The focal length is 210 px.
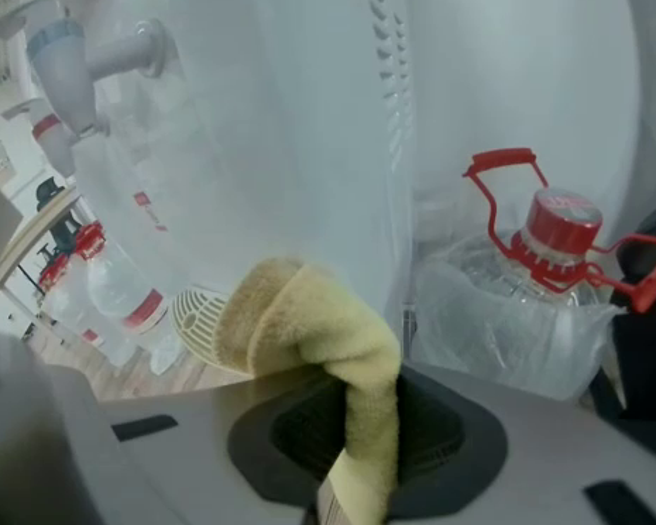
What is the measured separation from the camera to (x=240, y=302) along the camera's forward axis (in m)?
0.095

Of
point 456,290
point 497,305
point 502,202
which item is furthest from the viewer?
point 502,202

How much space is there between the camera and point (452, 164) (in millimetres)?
234

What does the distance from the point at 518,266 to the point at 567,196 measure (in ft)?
0.223

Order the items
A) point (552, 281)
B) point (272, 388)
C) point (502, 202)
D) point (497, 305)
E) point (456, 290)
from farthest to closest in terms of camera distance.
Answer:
1. point (502, 202)
2. point (456, 290)
3. point (497, 305)
4. point (552, 281)
5. point (272, 388)

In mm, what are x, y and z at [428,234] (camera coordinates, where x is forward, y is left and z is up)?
(325, -164, 46)

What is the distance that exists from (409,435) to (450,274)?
0.527 feet

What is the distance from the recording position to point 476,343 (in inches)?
6.17

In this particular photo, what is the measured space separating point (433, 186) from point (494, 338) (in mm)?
215

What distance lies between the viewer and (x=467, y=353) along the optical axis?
162mm

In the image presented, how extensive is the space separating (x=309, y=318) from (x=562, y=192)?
196 millimetres

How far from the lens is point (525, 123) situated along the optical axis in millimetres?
155

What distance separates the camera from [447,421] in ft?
0.179

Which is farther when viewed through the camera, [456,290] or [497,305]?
[456,290]

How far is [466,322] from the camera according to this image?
6.61 inches

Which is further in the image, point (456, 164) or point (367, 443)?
point (456, 164)

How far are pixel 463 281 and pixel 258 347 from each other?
180 millimetres

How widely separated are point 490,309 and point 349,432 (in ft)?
0.492

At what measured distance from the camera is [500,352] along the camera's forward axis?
0.454 feet

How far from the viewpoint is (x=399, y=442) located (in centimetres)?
8.4

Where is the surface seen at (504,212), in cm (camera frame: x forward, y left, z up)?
(23.8, -24.9, 7.3)

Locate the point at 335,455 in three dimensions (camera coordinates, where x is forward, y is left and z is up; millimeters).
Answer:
(86, 1, -95)

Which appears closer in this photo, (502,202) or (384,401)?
(384,401)
